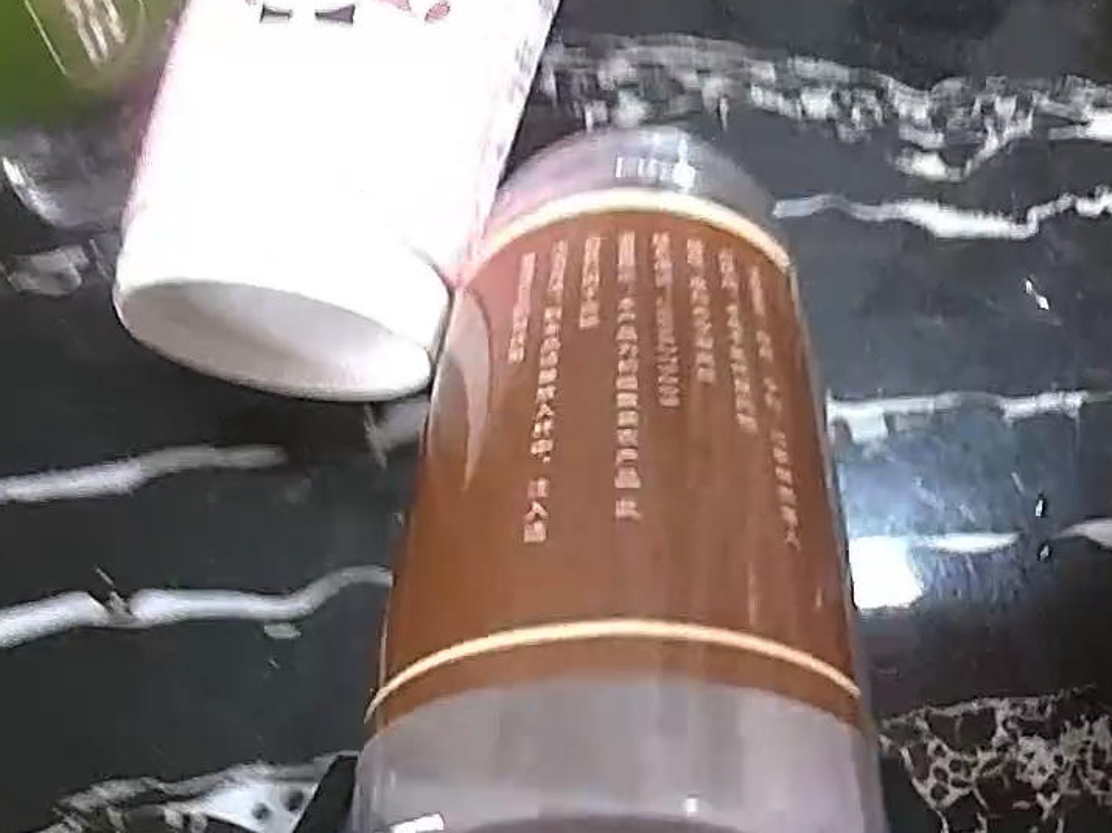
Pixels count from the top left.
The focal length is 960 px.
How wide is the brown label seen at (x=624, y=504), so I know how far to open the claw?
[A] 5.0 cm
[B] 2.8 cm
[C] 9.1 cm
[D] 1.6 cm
A
